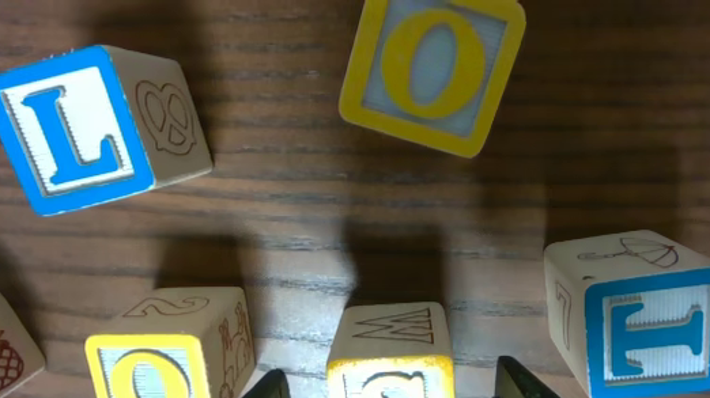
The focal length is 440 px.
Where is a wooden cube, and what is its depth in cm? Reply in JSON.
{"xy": [172, 359], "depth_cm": 10.5}
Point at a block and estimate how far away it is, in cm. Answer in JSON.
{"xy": [93, 114], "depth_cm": 9.1}
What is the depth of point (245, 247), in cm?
12.9
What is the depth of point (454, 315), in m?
0.130
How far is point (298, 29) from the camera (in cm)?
11.2
